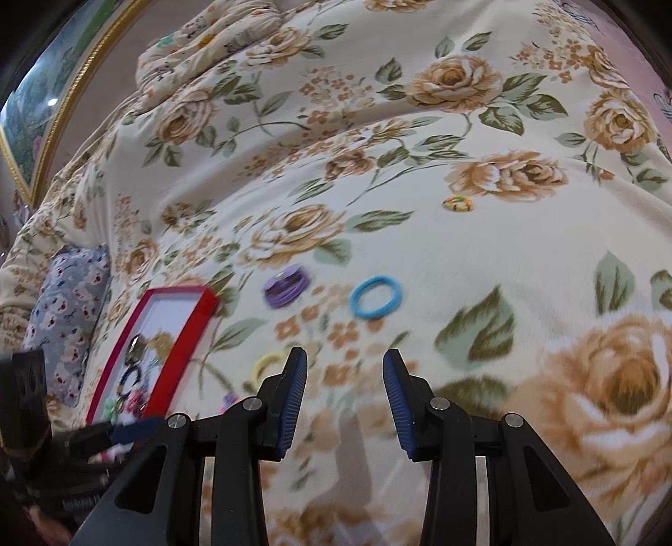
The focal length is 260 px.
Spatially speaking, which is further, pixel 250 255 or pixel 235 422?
pixel 250 255

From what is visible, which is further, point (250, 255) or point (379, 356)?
point (250, 255)

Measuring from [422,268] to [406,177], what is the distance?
16.0cm

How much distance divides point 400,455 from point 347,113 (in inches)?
20.04

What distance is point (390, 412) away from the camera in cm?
14.1

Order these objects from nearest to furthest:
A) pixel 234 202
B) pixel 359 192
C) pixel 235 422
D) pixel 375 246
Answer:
pixel 235 422
pixel 375 246
pixel 359 192
pixel 234 202

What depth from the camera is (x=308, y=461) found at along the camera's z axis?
0.451ft

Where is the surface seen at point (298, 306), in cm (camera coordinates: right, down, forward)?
(-3.9, 1.7, 23.6)

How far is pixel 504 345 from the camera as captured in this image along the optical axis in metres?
0.13

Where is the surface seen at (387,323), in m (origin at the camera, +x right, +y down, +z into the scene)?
(0.034, 0.026, 0.185)

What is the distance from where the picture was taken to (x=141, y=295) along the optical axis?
483mm

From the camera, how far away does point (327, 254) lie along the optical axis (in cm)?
26.3

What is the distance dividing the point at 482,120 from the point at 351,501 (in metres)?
0.51

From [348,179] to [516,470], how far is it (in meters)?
0.37

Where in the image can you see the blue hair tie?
[375,296]

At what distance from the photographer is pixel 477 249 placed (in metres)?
0.19

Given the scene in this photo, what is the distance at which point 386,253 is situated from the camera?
23.0 centimetres

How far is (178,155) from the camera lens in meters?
0.46
